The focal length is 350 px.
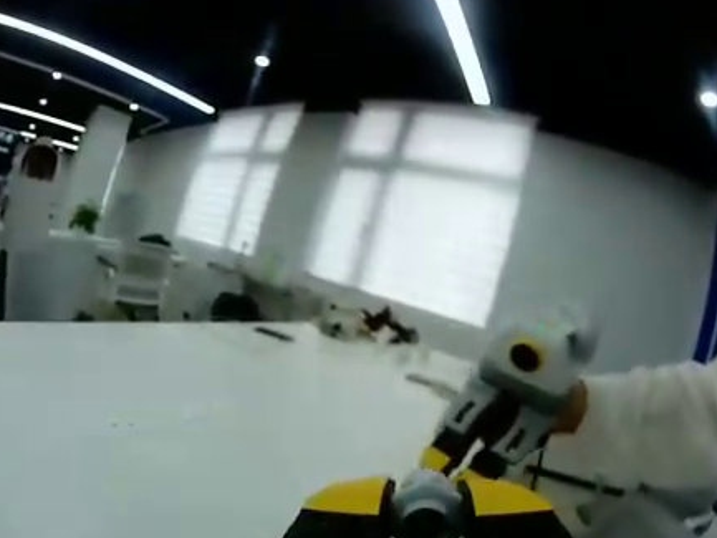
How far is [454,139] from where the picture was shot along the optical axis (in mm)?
2619

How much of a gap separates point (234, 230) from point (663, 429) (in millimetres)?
3704

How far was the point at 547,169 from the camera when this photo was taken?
2.26 m

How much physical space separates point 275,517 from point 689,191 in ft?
9.98

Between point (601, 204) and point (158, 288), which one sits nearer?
point (601, 204)

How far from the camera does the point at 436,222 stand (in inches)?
102.32

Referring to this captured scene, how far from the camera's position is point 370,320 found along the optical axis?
6.358 ft

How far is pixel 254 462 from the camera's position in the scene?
50.6 cm

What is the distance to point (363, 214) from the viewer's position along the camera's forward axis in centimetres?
287.6

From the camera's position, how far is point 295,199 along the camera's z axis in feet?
10.52

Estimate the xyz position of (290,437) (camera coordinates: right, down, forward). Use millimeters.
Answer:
(-145, 323, 625)

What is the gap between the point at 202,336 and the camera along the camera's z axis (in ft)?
3.65

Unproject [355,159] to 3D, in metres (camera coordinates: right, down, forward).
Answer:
(-0.054, -0.960, 2.988)

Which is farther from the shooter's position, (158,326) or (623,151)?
(623,151)

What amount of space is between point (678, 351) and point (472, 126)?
2.34 metres

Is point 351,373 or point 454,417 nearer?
point 454,417

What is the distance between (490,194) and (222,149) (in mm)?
3065

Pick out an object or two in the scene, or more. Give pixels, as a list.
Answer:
- grey cable gland [428,504]
